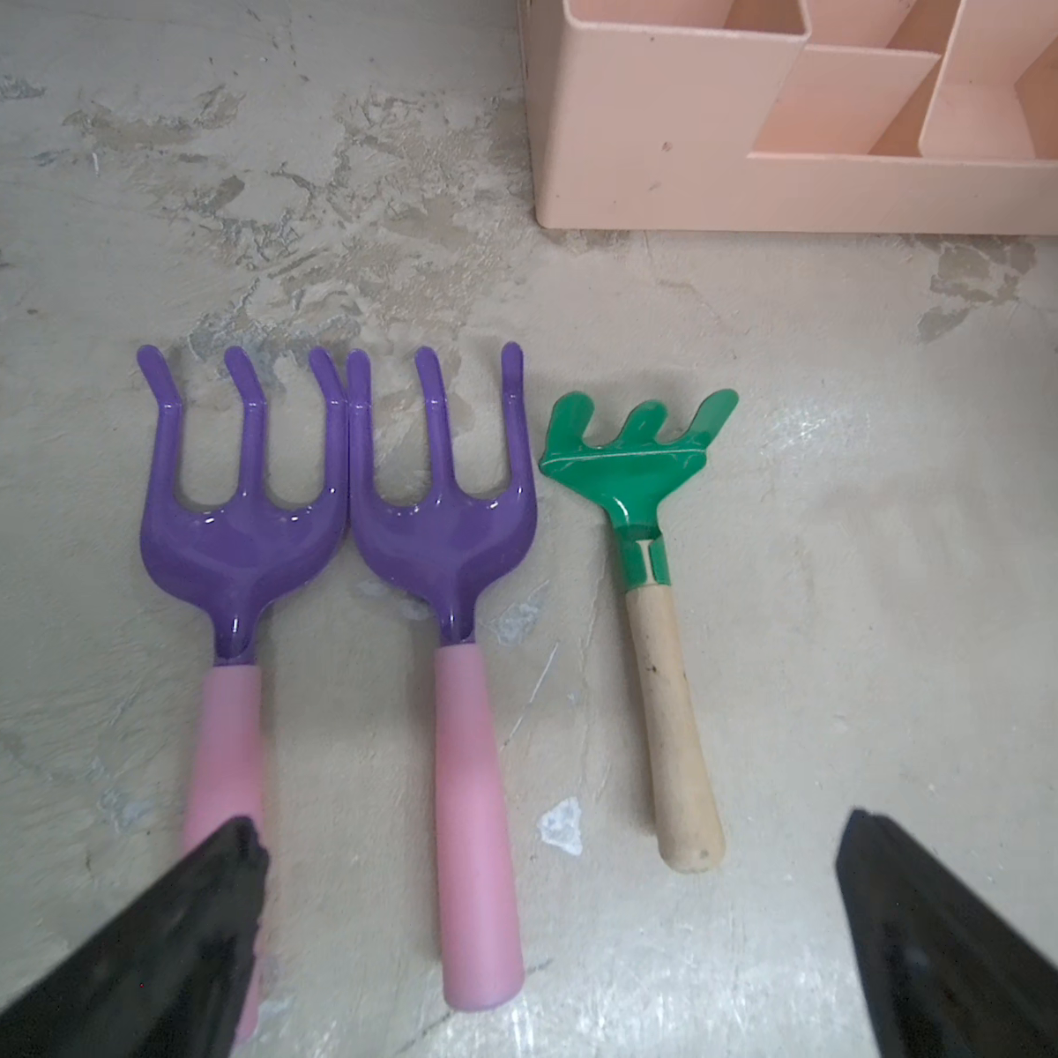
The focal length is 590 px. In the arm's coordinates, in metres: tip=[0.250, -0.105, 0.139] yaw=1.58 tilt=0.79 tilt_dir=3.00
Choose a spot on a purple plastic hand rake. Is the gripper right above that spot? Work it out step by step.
Purple plastic hand rake: at (443, 545)
Going straight down, the gripper lands at: (511, 776)
Error right in the image ~ -0.028 m
Error up in the image ~ 0.077 m
Image right, in the arm's axes = (cos(yaw), sin(yaw)) = (cos(1.58), sin(1.58)) = (-0.009, 1.000)
Image up, in the arm's axes = (-sin(yaw), cos(yaw)) = (-1.000, -0.009)
Move = error right * image right + error up * image up = -0.028 * (-0.009, 1.000) + 0.077 * (-1.000, -0.009) = (-0.077, -0.029) m
New position = tip + move = (0.250, -0.105) + (-0.077, -0.029) = (0.173, -0.134) m
Length of the move = sqrt((-0.077)**2 + (-0.029)**2) = 0.082 m
Lined up (within 0.02 m)? 0.082 >= 0.02, so no
